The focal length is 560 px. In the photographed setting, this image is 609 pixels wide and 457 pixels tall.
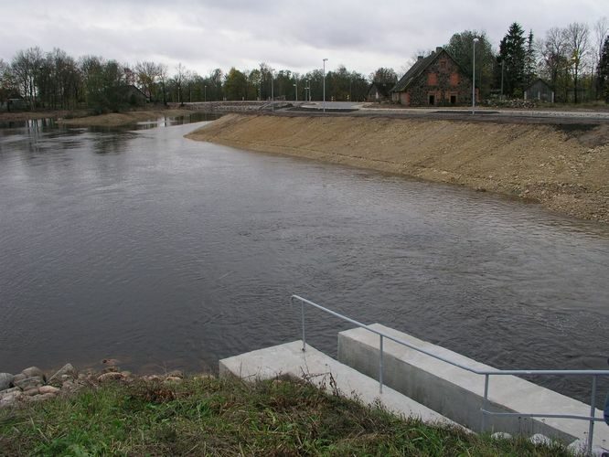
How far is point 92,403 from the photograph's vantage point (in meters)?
7.20

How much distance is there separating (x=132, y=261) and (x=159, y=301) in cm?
377

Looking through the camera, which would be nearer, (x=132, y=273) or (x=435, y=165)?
(x=132, y=273)

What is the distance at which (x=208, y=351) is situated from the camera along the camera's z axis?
1216cm

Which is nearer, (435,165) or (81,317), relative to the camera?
(81,317)

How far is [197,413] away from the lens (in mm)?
6715

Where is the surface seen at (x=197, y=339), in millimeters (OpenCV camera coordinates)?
(-2429, 2511, 12703)

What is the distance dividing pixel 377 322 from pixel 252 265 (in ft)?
18.4

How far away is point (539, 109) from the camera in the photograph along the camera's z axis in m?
59.9

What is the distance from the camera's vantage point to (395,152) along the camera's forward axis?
3997 cm

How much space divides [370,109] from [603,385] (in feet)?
197

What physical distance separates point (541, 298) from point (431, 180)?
19.3 metres

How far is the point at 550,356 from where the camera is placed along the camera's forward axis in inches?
448

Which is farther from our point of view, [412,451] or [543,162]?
[543,162]

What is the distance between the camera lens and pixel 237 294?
15.2 meters

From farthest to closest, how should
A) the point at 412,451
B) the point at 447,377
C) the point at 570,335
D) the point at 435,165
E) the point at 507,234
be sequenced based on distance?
the point at 435,165, the point at 507,234, the point at 570,335, the point at 447,377, the point at 412,451

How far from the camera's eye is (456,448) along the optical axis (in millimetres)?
5801

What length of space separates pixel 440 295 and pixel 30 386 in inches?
382

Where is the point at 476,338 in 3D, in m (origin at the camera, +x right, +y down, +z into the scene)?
(3.76, 2.40, 12.24)

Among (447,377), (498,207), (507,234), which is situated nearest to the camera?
(447,377)

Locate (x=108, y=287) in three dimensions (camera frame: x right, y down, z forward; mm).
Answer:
(-5549, 1669, 15898)

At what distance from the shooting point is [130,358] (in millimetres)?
11945

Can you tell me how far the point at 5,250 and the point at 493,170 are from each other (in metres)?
24.3
